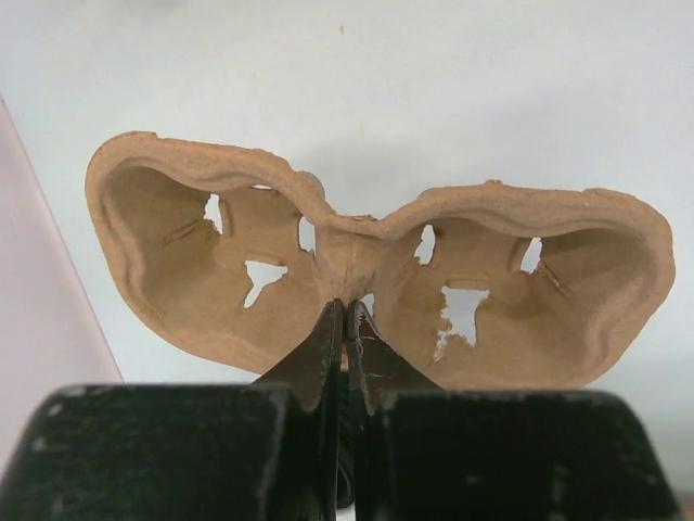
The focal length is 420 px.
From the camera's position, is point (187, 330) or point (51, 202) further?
point (51, 202)

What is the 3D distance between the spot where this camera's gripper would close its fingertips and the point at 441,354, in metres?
0.062

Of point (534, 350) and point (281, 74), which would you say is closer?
point (534, 350)

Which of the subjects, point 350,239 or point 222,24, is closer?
point 350,239

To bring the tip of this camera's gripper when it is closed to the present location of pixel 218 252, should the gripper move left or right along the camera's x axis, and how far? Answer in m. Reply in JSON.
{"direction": "left", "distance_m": 0.064}

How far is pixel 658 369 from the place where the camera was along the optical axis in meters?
0.268

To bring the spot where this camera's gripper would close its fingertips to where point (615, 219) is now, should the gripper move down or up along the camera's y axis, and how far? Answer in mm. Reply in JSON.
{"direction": "up", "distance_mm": 31}

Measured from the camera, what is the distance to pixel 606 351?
6.31 inches

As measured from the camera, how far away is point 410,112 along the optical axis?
11.51 inches

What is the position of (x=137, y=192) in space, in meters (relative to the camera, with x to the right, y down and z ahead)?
(-0.086, -0.029, 0.170)

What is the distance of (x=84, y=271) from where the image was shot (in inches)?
21.02

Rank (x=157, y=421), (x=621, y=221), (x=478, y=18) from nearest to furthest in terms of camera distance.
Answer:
(x=157, y=421) → (x=621, y=221) → (x=478, y=18)

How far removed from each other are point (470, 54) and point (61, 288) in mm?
562

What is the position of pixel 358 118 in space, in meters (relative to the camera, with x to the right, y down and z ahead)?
(0.006, -0.106, 0.311)

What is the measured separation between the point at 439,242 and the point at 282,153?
0.686ft

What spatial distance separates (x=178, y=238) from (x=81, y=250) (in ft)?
1.362

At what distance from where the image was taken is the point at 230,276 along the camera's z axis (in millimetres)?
209

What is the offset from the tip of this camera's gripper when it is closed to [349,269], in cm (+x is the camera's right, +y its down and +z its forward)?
(0.1, -1.6, -0.1)

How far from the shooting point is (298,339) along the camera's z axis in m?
0.191

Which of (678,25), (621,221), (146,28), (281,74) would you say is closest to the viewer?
(621,221)

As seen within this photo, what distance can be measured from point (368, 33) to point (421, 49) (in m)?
0.041

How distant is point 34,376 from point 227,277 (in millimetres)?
462

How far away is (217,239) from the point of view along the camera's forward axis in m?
0.209

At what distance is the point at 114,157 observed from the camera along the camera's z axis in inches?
5.90

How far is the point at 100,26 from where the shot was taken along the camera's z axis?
40.1 cm

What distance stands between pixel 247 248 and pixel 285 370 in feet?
0.418

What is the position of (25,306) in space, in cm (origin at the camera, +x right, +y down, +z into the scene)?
(-40.0, 5.2, 51.6)
